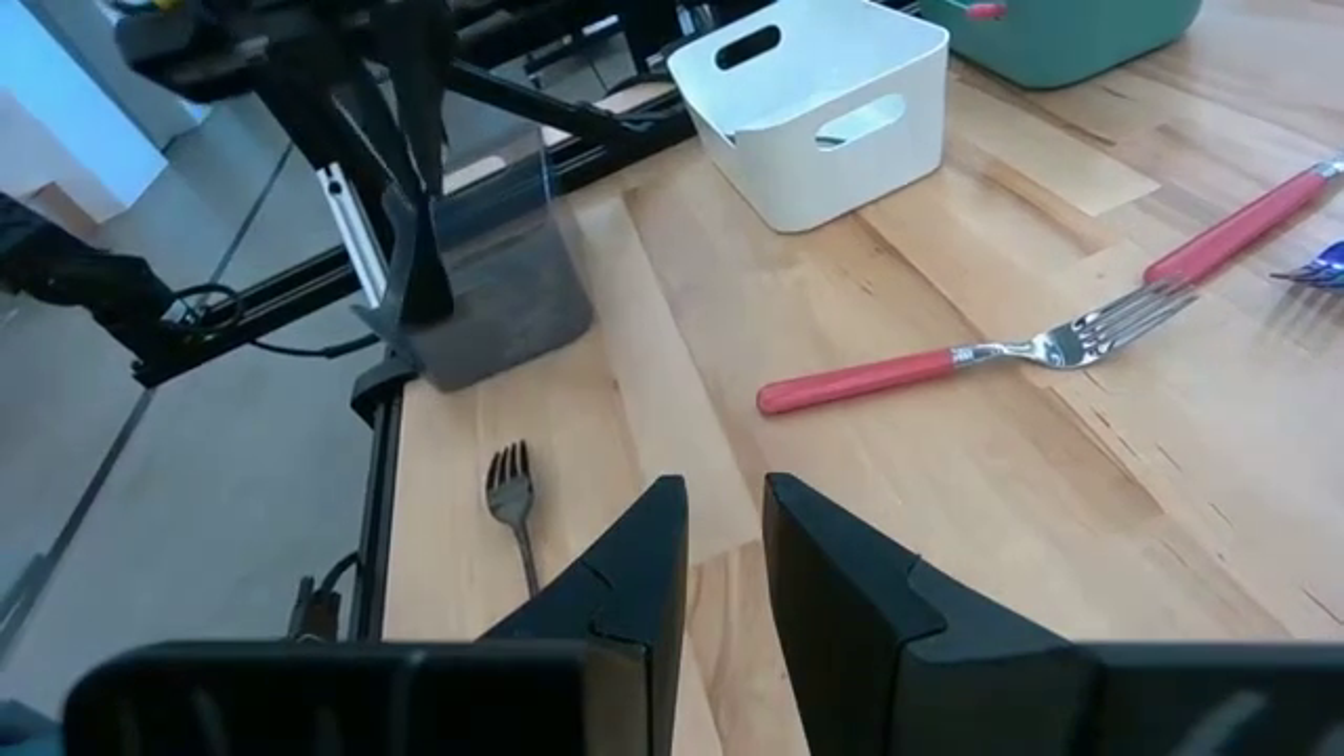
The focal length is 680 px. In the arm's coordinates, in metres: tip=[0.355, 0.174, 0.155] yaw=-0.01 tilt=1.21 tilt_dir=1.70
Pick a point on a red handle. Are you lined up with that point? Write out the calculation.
Red handle: pixel (805, 391)
Spot straight below the gripper: below the picture
Error right in the picture ≈ 0.003 m
Error up in the picture ≈ 0.181 m
Picture right, in the arm's axes = (cos(yaw), sin(yaw)) = (cos(-0.01), sin(-0.01)) = (1.000, -0.010)
Picture up, in the arm's axes = (-sin(yaw), cos(yaw)) = (0.010, 1.000)
Move = error right × picture right + error up × picture up = 0.003 × (1.000, -0.010) + 0.181 × (0.010, 1.000) = (0.005, 0.181) m
New position = tip + move = (0.355, 0.174) + (0.005, 0.181) = (0.360, 0.355) m
Length of the move = √(0.005² + 0.181²) = 0.181 m
Lined up (within 0.02 m)? 0.181 ≥ 0.02, so no
